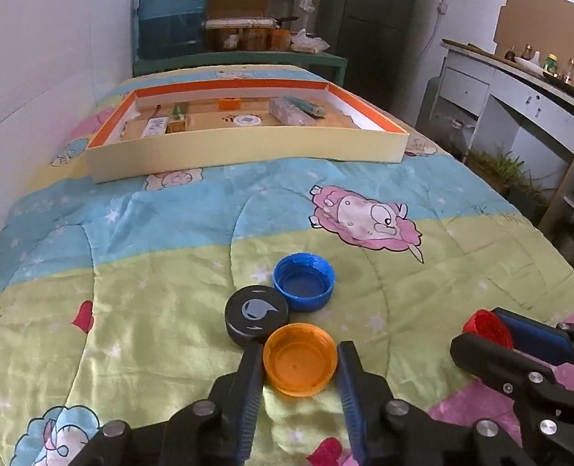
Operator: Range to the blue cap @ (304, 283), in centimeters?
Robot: 15.5 cm
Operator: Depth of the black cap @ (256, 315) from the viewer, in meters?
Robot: 0.128 m
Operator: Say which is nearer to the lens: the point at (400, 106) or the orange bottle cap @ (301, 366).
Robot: the orange bottle cap @ (301, 366)
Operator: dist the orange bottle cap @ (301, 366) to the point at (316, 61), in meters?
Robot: 1.192 m
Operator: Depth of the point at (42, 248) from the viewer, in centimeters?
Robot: 15.9 cm
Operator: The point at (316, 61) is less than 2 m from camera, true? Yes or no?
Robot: yes
